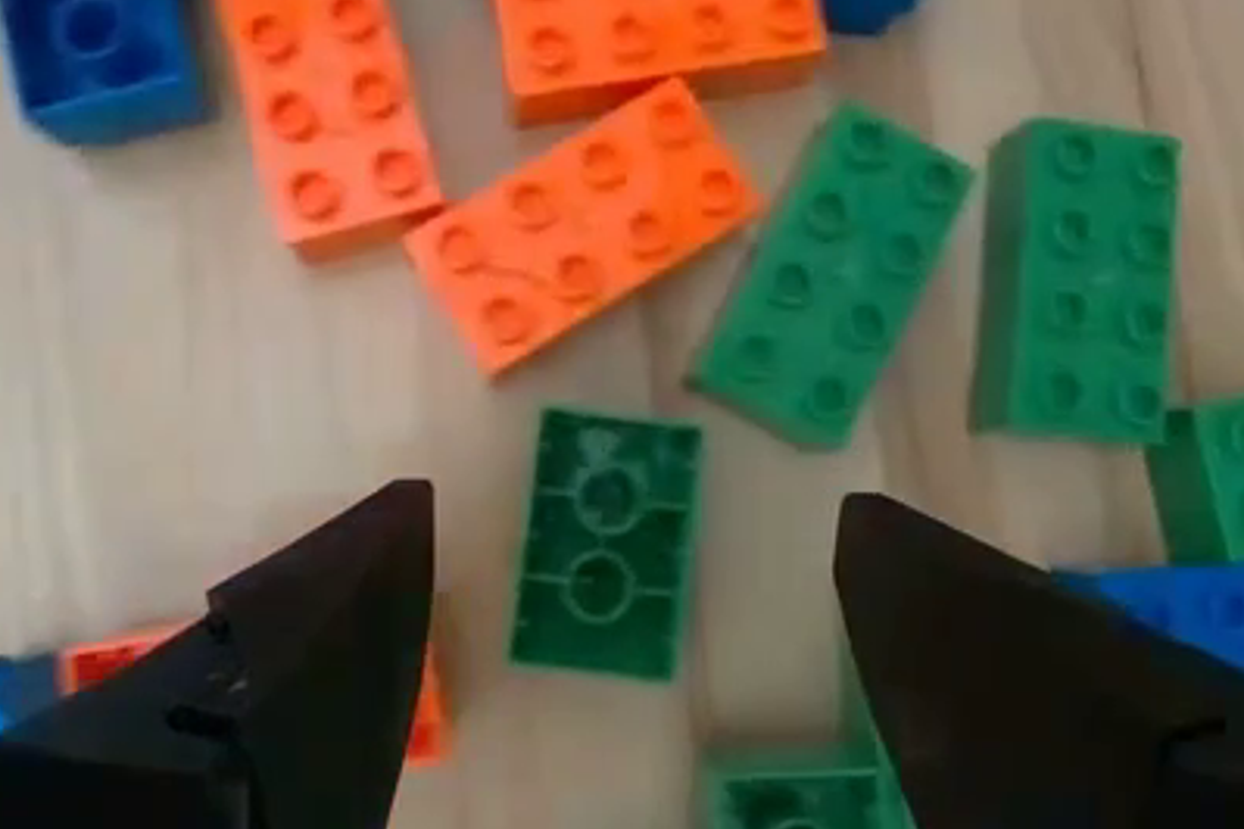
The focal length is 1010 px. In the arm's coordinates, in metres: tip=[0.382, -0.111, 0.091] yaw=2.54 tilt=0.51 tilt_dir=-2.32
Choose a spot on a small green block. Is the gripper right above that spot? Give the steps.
Small green block: at (609, 531)
Where the gripper would land: (585, 533)
Error right in the image ≈ 0.004 m
Error up in the image ≈ -0.001 m
Image right, in the arm's axes = (cos(yaw), sin(yaw)) = (cos(2.54), sin(2.54)) = (-0.824, 0.566)
Image up, in the arm's axes = (-sin(yaw), cos(yaw)) = (-0.566, -0.824)
Move = error right * image right + error up * image up = 0.004 * (-0.824, 0.566) + (-0.001) * (-0.566, -0.824) = (-0.003, 0.003) m
Goal = tip + move = (0.382, -0.111) + (-0.003, 0.003) = (0.379, -0.108) m
Distance to move = sqrt((-0.003)^2 + 0.003^2) = 0.004 m
Lined up (within 0.02 m)? 0.004 < 0.02, so yes
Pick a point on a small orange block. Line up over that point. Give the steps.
Small orange block: at (653, 1)
Where the gripper would land: (585, 533)
Error right in the image ≈ 0.014 m
Error up in the image ≈ 0.102 m
Image right, in the arm's axes = (cos(yaw), sin(yaw)) = (cos(2.54), sin(2.54)) = (-0.824, 0.566)
Image up, in the arm's axes = (-sin(yaw), cos(yaw)) = (-0.566, -0.824)
Move = error right * image right + error up * image up = 0.014 * (-0.824, 0.566) + 0.102 * (-0.566, -0.824) = (-0.069, -0.076) m
Goal = tip + move = (0.382, -0.111) + (-0.069, -0.076) = (0.313, -0.187) m
Distance to move = sqrt((-0.069)^2 + (-0.076)^2) = 0.103 m
Lined up to begin with (within 0.02 m)? 0.103 >= 0.02, so no
